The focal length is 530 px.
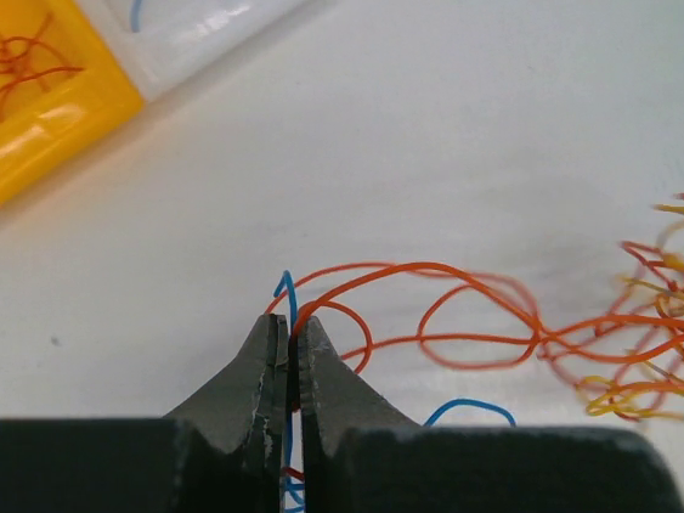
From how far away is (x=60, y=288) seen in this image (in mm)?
261

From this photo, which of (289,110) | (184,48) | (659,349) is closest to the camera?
(659,349)

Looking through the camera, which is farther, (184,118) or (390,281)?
(184,118)

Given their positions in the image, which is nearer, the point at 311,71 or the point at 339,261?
the point at 339,261

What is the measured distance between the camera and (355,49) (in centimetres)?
28.2

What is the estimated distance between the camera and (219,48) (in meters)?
0.261

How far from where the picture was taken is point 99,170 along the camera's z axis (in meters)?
0.276

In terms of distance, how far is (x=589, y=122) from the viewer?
26.0 cm

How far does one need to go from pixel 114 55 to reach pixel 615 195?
0.787ft

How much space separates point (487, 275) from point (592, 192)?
62 mm

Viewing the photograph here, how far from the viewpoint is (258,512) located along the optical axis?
5.6 centimetres

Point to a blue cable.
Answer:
(293, 306)

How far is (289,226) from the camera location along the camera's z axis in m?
0.259

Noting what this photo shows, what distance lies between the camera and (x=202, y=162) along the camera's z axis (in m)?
0.272

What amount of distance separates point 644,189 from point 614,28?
0.085 metres

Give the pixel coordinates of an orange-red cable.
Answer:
(435, 266)

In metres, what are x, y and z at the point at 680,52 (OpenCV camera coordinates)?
(0.162, -0.098, 0.265)

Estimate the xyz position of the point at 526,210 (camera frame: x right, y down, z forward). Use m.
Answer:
(0.085, -0.021, 0.251)

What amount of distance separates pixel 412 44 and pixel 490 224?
0.105m
